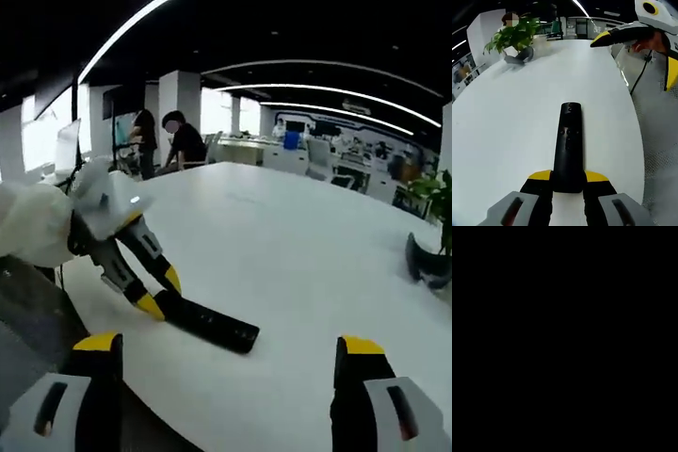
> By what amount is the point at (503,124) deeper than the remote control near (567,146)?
7.4 cm
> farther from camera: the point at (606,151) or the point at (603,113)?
the point at (603,113)
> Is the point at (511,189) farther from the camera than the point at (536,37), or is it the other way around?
the point at (536,37)
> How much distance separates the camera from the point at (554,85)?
26.8 cm
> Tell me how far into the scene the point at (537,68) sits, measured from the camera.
37.6 cm
